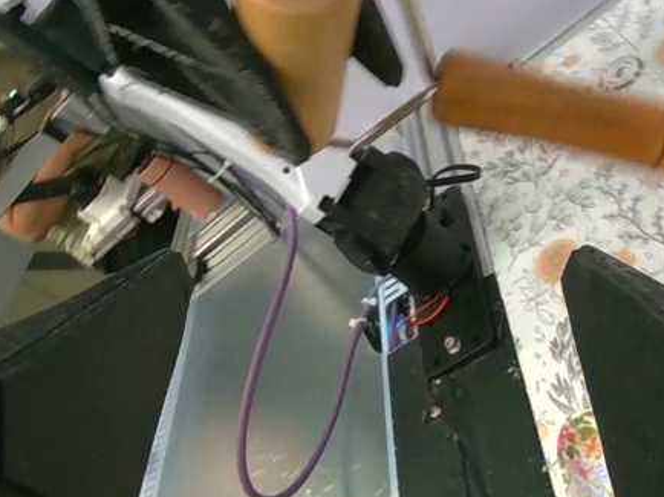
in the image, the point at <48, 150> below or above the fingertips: above
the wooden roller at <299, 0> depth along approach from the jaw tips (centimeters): 8.1
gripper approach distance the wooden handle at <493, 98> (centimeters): 7.3
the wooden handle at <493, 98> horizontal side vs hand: right
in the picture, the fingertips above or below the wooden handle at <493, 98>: below
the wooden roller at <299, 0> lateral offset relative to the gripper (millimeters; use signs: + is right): -23
